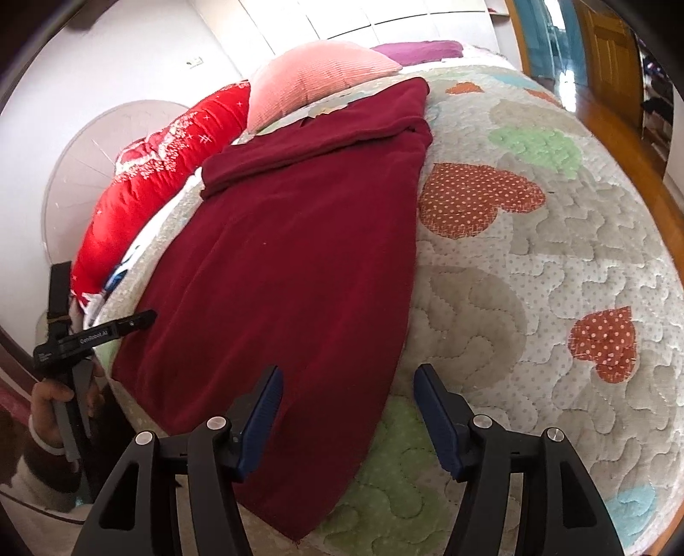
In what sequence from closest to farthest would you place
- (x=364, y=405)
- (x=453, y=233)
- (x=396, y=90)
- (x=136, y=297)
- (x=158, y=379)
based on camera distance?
(x=364, y=405), (x=453, y=233), (x=158, y=379), (x=396, y=90), (x=136, y=297)

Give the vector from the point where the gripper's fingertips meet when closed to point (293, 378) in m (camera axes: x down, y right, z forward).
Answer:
(0.002, -0.027, 0.003)

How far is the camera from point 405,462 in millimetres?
96

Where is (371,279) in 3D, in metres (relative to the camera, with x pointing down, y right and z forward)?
(-0.013, 0.016, 0.148)

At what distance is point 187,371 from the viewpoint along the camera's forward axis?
0.16 m

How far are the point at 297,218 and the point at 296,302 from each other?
8.5 cm

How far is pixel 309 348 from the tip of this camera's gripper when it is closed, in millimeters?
25

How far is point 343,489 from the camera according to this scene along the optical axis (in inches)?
3.77

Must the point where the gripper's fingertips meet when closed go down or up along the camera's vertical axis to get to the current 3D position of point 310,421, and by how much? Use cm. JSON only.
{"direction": "down", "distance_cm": 1.9}

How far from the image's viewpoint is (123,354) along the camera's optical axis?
23.0cm

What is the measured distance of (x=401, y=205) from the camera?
17.2cm

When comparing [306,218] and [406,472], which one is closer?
[406,472]

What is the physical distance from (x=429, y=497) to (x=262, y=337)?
0.412 feet

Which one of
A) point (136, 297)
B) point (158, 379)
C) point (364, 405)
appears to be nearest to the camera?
point (364, 405)

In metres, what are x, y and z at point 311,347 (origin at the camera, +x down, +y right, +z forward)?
(0.024, -0.017, 0.139)

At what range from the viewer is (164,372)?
0.17m

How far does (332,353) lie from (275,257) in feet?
0.32

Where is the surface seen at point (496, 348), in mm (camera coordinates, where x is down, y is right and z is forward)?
(21, 71, 106)

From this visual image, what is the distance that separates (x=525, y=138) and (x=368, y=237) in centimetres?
19.4

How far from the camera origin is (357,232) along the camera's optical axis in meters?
0.17

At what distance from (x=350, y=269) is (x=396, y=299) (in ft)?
0.12

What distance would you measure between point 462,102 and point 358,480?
1.319ft

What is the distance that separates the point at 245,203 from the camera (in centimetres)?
28.2

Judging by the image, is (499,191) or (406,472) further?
(499,191)

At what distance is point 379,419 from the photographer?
11.0cm

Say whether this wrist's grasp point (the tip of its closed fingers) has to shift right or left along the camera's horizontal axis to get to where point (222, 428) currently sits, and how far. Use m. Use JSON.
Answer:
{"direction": "left", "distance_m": 0.039}

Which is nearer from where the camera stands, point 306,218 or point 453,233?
point 453,233
